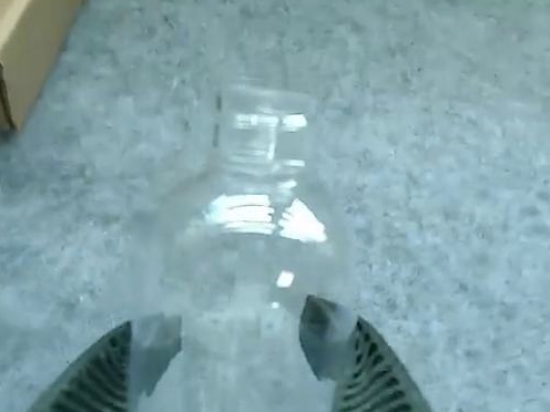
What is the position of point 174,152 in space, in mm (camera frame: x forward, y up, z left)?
(202, 22, 41)

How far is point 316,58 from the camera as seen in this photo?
0.807 feet

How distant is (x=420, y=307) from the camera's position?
0.192 meters

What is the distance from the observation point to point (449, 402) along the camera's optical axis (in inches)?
6.95

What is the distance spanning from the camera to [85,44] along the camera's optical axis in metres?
0.219

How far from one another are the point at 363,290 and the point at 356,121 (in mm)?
82

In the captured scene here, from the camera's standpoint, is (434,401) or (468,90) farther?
(468,90)

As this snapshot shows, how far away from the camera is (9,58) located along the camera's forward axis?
16.8cm

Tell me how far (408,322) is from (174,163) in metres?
0.110

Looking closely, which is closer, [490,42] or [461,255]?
[461,255]

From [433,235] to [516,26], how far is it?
0.158 meters

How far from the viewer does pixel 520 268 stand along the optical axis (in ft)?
0.693

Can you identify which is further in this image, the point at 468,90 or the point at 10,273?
the point at 468,90

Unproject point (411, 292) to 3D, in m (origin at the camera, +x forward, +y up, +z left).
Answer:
(0.194, -0.034, -0.053)

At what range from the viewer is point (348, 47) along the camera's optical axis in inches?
10.01

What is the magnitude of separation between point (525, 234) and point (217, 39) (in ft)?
0.537

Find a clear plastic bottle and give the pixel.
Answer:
(257, 216)

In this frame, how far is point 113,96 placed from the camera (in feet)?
0.685
